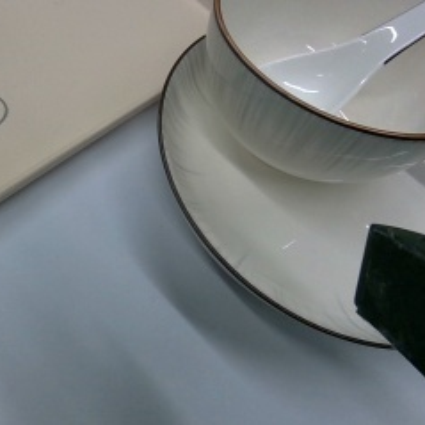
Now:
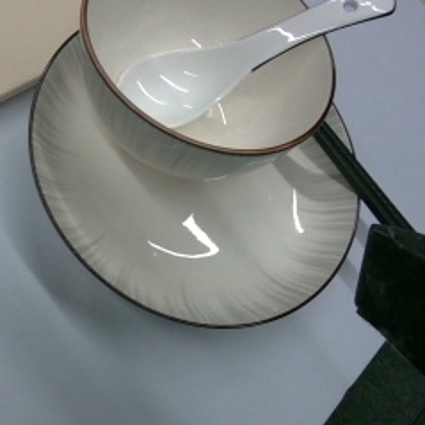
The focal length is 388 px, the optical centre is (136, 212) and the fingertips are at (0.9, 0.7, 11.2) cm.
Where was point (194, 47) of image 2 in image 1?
[310, 52]
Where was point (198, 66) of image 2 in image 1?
[319, 68]
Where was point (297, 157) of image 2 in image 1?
out of view
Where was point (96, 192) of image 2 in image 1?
[226, 210]
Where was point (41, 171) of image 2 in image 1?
[177, 186]
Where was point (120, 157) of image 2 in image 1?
[245, 173]
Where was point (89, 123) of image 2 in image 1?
[204, 141]
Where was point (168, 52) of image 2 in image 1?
[284, 59]
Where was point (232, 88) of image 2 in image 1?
[362, 84]
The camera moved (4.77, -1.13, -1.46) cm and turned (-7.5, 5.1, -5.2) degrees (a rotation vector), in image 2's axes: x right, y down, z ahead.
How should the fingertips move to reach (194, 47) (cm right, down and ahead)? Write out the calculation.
In image 1: (310, 52)
Lens distortion: small
Without the rotation = (310, 52) rotated by (7.5, -5.1, 5.2) degrees = (295, 12)
Disparity in x = 295 − 194 = 101 px
Pixels from centre = 295 − 136 = 159 px
Depth = (focal length × move right − pixels from centre × move ahead) / disparity = (388 × 4.77 − 159 × (-1.46)) / 101 = (1850.76 − (-232.14)) / 101 = 2082.9 / 101 = 20.6 cm
Right of the camera = (x − centre x) × depth / focal length = (194 − 136) × 20.6 / 388 = 3.1 cm
Down from the camera = (y − centre y) × depth / focal length = (47 − 212) × 20.6 / 388 = -8.8 cm
From the fingertips = (right, down, depth) − fingertips = (3.1, -8.8, 20.6) − (0.9, 0.7, 11.2) = (2.2, -9.5, 9.4) cm
Would the fingertips close on that exact spot? no
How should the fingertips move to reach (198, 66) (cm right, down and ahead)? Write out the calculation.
In image 1: (319, 68)
Lens distortion: small
Without the rotation = (319, 68) rotated by (7.5, -5.1, 5.2) degrees = (302, 31)
Disparity in x = 302 − 198 = 104 px
Pixels from centre = 302 − 136 = 166 px
Depth = (focal length × move right − pixels from centre × move ahead) / disparity = (388 × 4.77 − 166 × (-1.46)) / 104 = (1850.76 − (-242.36)) / 104 = 2093.12 / 104 = 20.1 cm
Right of the camera = (x − centre x) × depth / focal length = (198 − 136) × 20.1 / 388 = 3.2 cm
Down from the camera = (y − centre y) × depth / focal length = (66 − 212) × 20.1 / 388 = -7.6 cm
From the fingertips = (right, down, depth) − fingertips = (3.2, -7.6, 20.1) − (0.9, 0.7, 11.2) = (2.3, -8.3, 8.9) cm
Would the fingertips close on that exact spot? no
